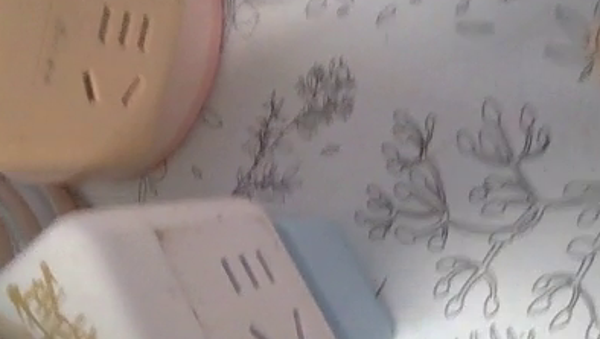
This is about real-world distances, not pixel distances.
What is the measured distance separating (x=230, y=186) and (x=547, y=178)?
9.1cm

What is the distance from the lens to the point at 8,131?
13.2 cm

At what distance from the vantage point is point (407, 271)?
17.1 cm

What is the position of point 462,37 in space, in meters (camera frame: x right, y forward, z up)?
(0.040, 0.163, 0.033)

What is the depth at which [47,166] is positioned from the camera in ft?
0.484

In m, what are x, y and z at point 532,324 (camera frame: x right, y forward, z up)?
(0.055, 0.156, -0.037)

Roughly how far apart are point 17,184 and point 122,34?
0.377ft

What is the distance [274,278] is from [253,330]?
0.017 m

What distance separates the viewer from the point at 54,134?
14.2 centimetres

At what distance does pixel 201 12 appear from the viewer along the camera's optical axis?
7.29 inches

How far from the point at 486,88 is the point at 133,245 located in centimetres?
9.3

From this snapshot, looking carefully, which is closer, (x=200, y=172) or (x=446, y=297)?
(x=446, y=297)

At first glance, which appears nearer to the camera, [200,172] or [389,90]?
[389,90]

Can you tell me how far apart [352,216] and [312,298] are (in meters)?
0.034

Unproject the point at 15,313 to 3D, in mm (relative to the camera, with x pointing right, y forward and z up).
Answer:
(-51, 117, -26)

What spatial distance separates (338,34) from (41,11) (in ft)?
0.263

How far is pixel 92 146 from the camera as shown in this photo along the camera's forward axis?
6.05 inches

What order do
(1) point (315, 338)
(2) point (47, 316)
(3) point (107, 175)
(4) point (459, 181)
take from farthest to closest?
(3) point (107, 175) > (4) point (459, 181) > (1) point (315, 338) > (2) point (47, 316)

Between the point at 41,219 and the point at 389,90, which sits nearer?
the point at 389,90

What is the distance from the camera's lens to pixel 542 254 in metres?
0.154

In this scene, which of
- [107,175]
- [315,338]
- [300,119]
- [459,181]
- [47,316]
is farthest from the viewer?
[107,175]

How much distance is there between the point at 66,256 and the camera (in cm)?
11.1

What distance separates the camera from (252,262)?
5.55 inches
